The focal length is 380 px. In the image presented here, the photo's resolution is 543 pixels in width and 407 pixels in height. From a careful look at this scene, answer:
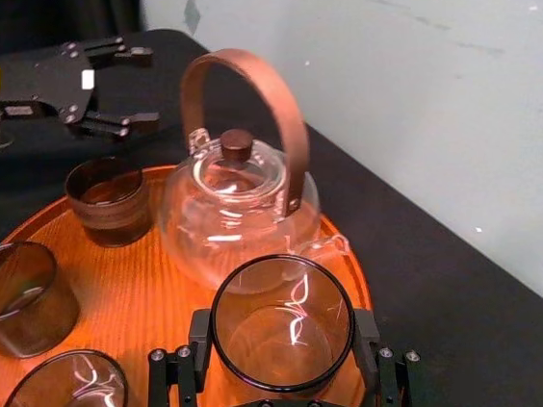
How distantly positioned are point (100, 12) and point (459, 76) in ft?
2.618

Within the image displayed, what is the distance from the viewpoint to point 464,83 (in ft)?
1.145

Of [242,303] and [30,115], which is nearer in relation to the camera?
[242,303]

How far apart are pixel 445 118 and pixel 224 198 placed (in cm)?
24.1

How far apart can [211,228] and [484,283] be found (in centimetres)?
26.3

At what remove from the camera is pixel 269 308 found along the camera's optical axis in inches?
8.43

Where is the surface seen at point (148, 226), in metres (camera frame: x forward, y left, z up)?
(0.377, 0.123, -0.023)

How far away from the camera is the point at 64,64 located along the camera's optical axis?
1.093 feet

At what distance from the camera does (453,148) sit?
380 mm

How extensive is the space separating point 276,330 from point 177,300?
140 millimetres

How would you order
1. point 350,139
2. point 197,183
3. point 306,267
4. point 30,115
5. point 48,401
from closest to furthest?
point 306,267 → point 48,401 → point 197,183 → point 30,115 → point 350,139

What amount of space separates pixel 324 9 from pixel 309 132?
0.158m

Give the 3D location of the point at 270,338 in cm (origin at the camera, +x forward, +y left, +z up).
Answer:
(20.8, 0.1, -7.5)

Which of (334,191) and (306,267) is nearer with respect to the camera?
(306,267)

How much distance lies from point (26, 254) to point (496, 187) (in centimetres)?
41.2

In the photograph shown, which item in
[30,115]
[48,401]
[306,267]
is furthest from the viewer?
[30,115]

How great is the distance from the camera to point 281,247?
0.299 meters

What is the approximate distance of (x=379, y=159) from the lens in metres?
0.471

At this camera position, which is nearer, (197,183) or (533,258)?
(197,183)

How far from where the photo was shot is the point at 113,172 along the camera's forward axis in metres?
0.377

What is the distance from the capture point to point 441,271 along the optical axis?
1.198ft

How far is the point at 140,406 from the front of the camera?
25.0 centimetres

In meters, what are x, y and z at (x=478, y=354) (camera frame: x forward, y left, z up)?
(0.303, -0.168, -0.122)
